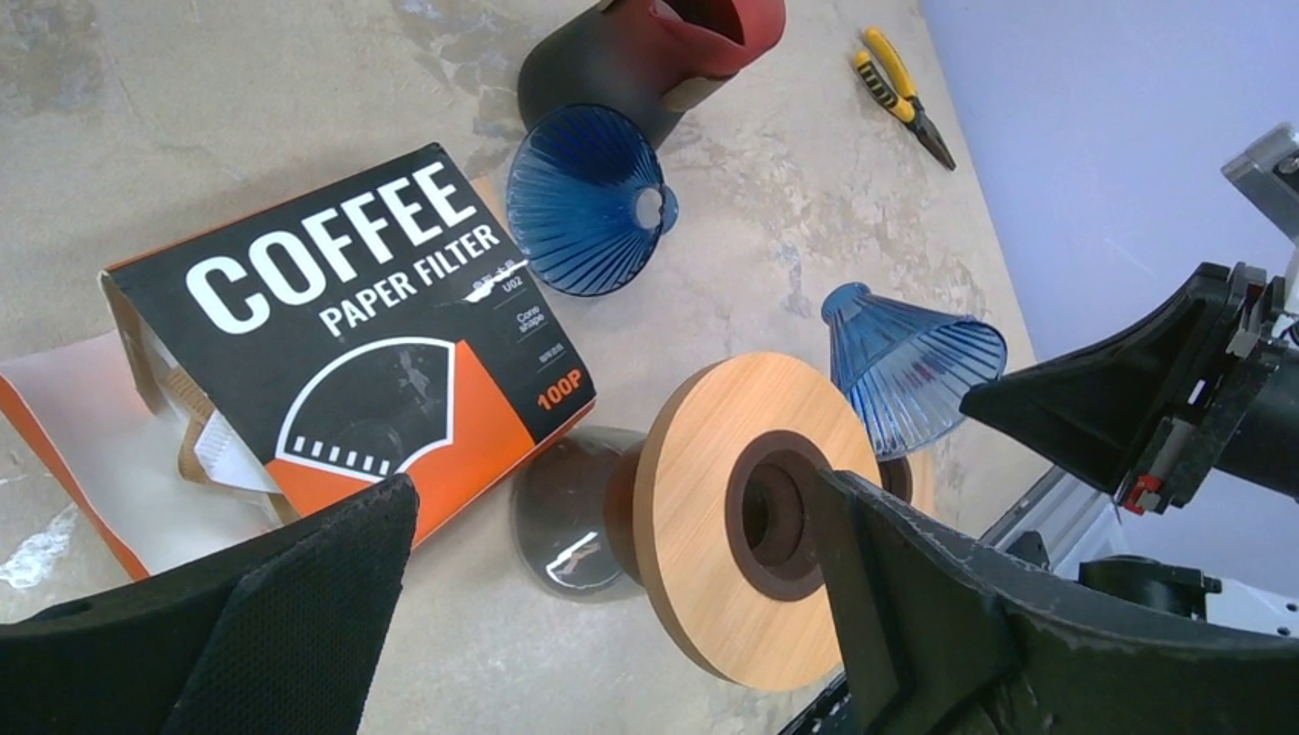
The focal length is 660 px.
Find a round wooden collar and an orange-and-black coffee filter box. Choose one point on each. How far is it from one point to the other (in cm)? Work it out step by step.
Round wooden collar: pixel (755, 424), depth ≈ 23.6 cm
Orange-and-black coffee filter box: pixel (350, 314), depth ≈ 24.6 cm
Difference in the image plane ≈ 15.6 cm
Depth difference = 24.6 − 23.6 = 1.0 cm
Straight-line distance = √(difference in the image plane² + depth difference²) = √(15.6² + 1.0²) = 15.6 cm
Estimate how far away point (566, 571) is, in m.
0.333
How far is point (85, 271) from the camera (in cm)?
24.2
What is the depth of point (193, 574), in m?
0.086
